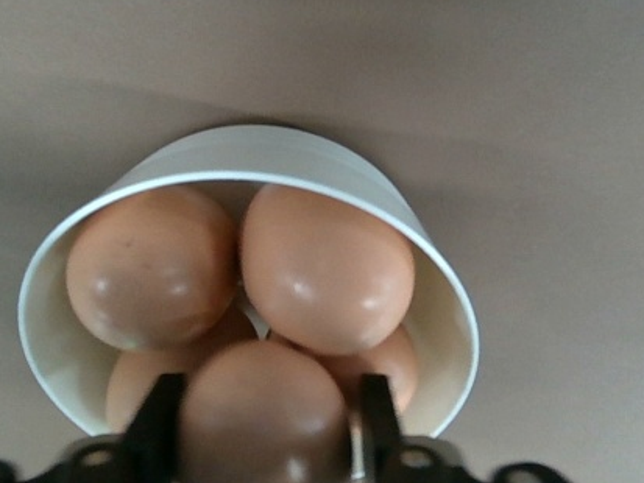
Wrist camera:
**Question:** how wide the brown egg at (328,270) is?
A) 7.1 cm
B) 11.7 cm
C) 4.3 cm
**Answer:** C

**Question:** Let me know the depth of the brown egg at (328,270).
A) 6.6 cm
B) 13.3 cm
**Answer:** B

